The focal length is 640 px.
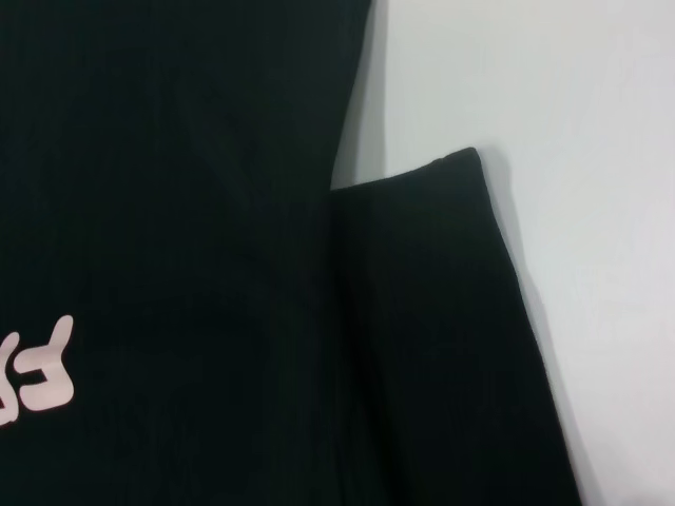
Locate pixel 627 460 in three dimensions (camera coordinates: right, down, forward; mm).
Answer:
(82, 60, 187)

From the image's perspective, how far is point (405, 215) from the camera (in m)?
0.240

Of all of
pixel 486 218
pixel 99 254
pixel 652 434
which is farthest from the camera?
pixel 99 254

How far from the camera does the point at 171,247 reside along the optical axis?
0.295 meters

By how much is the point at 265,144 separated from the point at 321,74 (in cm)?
3.9

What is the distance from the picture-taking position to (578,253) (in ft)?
0.680

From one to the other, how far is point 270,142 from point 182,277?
0.072m

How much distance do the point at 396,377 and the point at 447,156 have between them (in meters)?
0.084

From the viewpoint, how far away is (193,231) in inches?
11.45

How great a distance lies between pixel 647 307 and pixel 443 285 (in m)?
0.065

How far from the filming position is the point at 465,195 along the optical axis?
0.230 metres

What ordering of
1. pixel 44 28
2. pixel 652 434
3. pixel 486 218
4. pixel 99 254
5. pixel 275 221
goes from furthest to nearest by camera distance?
1. pixel 44 28
2. pixel 99 254
3. pixel 275 221
4. pixel 486 218
5. pixel 652 434

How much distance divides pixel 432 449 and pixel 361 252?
76 mm

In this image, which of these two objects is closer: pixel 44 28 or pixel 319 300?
pixel 319 300

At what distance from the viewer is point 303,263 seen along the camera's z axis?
0.256m

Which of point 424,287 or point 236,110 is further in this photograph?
point 236,110

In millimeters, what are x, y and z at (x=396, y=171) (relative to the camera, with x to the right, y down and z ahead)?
(20, -33, 249)

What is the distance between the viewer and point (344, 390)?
0.768ft

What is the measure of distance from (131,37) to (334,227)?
182 mm

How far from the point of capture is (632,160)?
0.207 meters

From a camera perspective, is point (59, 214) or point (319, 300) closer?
point (319, 300)

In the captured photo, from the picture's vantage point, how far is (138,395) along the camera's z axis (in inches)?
11.16

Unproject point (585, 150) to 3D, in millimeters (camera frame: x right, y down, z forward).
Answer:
(81, -35, 215)
